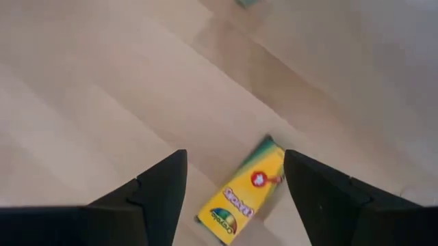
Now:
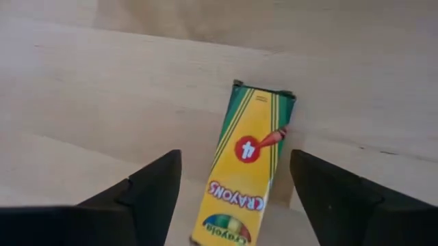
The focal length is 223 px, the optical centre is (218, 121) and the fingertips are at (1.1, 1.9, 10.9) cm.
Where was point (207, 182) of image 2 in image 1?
[224, 186]
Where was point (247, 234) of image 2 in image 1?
[235, 228]
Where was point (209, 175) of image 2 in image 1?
[227, 183]
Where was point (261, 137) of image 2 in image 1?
[269, 176]
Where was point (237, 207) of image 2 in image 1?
[237, 209]
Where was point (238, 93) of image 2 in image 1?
[267, 143]
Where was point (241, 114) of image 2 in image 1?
[265, 157]
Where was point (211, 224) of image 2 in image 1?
[215, 213]
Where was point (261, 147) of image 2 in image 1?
[267, 181]
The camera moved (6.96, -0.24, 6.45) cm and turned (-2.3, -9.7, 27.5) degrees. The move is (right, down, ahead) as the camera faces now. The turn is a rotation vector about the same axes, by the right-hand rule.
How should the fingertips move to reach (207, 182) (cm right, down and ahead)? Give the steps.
In image 1: (224, 186)
Lens distortion: small
Corrected for the turn = (224, 186) rotated by (2.3, 9.7, -27.5) degrees = (289, 159)
Disparity in x = 289 − 207 = 82 px
Pixels from centre = 289 − 218 = 71 px
Depth = (focal length × move right − pixels from centre × move ahead) / disparity = (223 × 6.96 − 71 × 6.45) / 82 = (1552.08 − 457.95) / 82 = 1094.13 / 82 = 13.3 cm
Right of the camera = (x − centre x) × depth / focal length = (207 − 218) × 13.3 / 223 = -0.7 cm
Down from the camera = (y − centre y) × depth / focal length = (182 − 121) × 13.3 / 223 = 3.6 cm
From the fingertips = (right, down, depth) − fingertips = (-0.7, 3.6, 13.3) − (1.1, 1.9, 10.9) = (-1.8, 1.7, 2.4) cm
Is that point where the fingertips would close? no
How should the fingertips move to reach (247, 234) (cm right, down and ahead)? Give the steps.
In image 1: (235, 228)
Lens distortion: small
Corrected for the turn = (235, 228) rotated by (2.3, 9.7, -27.5) degrees = (319, 193)
Disparity in x = 319 − 247 = 72 px
Pixels from centre = 319 − 218 = 101 px
Depth = (focal length × move right − pixels from centre × move ahead) / disparity = (223 × 6.96 − 101 × 6.45) / 72 = (1552.08 − 651.45) / 72 = 900.63 / 72 = 12.5 cm
Right of the camera = (x − centre x) × depth / focal length = (247 − 218) × 12.5 / 223 = 1.6 cm
Down from the camera = (y − centre y) × depth / focal length = (234 − 121) × 12.5 / 223 = 6.3 cm
From the fingertips = (right, down, depth) − fingertips = (1.6, 6.3, 12.5) − (1.1, 1.9, 10.9) = (0.5, 4.4, 1.6) cm
Is that point where the fingertips would close? no
